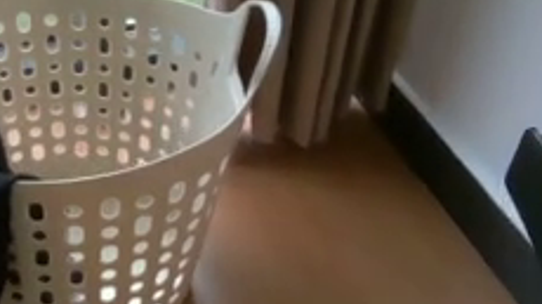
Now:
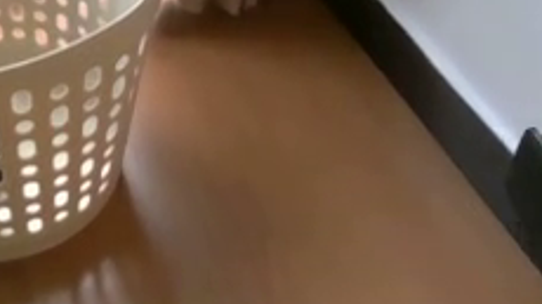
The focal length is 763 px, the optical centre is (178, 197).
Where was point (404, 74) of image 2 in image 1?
[467, 212]
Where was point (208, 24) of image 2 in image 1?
[279, 155]
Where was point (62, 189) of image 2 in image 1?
[136, 296]
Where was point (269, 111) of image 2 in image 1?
[334, 240]
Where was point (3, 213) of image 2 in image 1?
out of view
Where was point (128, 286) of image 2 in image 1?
out of view
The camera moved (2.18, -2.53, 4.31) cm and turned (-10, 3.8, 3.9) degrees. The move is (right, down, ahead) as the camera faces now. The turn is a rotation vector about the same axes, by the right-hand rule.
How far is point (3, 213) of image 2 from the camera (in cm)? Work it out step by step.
Match in image 1: out of view, so can't triangulate
Estimated depth ≈ 80.1 cm
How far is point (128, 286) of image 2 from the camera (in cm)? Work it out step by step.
Match in image 1: out of view, so can't triangulate
Estimated depth ≈ 90.4 cm
